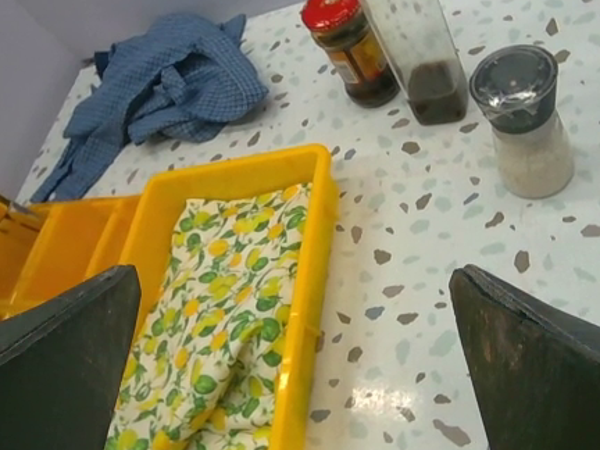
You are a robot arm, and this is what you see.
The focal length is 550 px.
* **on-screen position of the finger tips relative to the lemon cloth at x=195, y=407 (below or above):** Above
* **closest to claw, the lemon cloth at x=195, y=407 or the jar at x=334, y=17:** The lemon cloth
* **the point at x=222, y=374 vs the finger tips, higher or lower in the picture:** Lower
